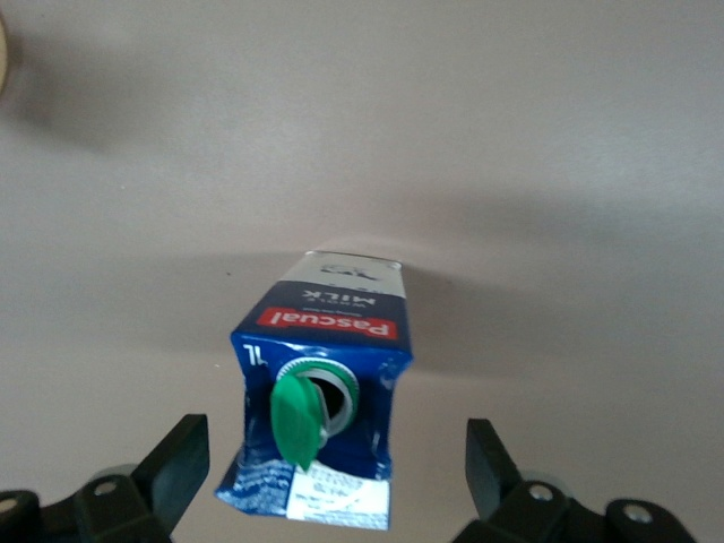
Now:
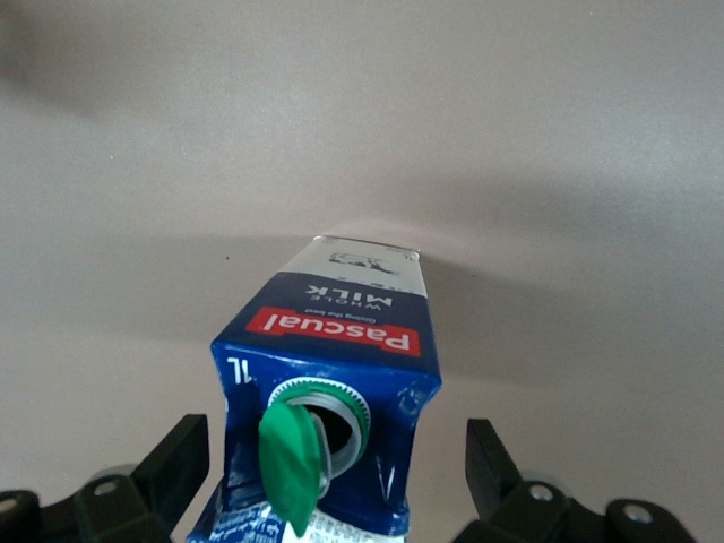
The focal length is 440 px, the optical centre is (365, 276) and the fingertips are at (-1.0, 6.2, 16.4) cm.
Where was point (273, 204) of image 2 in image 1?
[268, 224]
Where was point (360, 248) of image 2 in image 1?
[347, 260]
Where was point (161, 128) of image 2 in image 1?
[167, 160]
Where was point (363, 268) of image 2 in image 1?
[350, 276]
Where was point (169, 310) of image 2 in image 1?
[175, 322]
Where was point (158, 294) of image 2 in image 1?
[166, 308]
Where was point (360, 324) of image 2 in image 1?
[348, 317]
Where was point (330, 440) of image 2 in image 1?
[327, 405]
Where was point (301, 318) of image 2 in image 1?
[300, 314]
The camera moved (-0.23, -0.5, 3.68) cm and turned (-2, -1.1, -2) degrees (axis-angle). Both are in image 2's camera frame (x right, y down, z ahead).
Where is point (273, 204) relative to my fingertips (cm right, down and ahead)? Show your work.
In image 1: (268, 224)
Lens distortion: small
Corrected for the turn = (268, 224) rotated by (2, 1.1, 2) degrees = (279, 205)
Shift in x = 279 - 273 = 6 px, too small to triangulate
Estimated depth ≈ 31.0 cm
Right of the camera = (x - centre x) * depth / focal length = (273 - 365) * 31.0 / 440 = -6.5 cm
Down from the camera = (y - centre y) * depth / focal length = (204 - 276) * 31.0 / 440 = -5.1 cm
Offset = (right, down, depth) - fingertips = (-6.5, -5.1, 31.0) - (-1.0, 6.2, 16.4) = (-5.5, -11.3, 14.6) cm
If I closed now, would that point be between the fingertips? no
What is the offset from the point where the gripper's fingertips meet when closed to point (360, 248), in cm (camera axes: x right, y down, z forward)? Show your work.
In image 1: (347, 260)
Lens distortion: small
Corrected for the turn = (347, 260) rotated by (2, 1.1, 2) degrees = (356, 244)
Shift in x = 356 - 360 = -4 px, too small to triangulate
Estimated depth ≈ 28.9 cm
Right of the camera = (x - centre x) * depth / focal length = (360 - 365) * 28.9 / 440 = -0.3 cm
Down from the camera = (y - centre y) * depth / focal length = (248 - 276) * 28.9 / 440 = -1.8 cm
Offset = (right, down, depth) - fingertips = (-0.3, -1.8, 28.9) - (-1.0, 6.2, 16.4) = (0.7, -8.0, 12.5) cm
If I closed now, would that point be between the fingertips? no
